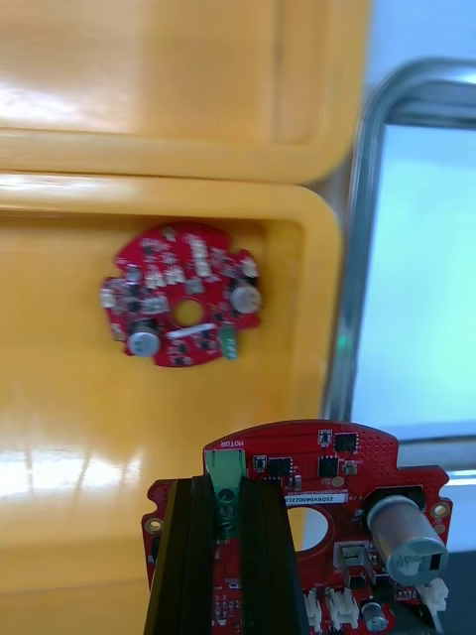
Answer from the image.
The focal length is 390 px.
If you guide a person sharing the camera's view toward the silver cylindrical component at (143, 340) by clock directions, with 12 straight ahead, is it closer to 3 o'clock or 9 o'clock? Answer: 9 o'clock
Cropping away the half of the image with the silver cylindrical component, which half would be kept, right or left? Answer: right
